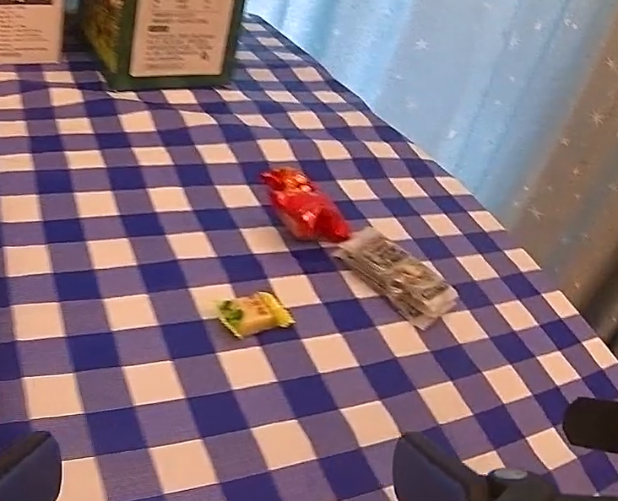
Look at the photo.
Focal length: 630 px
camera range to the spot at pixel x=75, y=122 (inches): 20
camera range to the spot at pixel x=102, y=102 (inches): 21
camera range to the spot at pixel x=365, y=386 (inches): 15
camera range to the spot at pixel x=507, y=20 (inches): 38
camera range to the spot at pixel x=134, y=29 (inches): 21
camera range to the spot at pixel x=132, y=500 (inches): 11
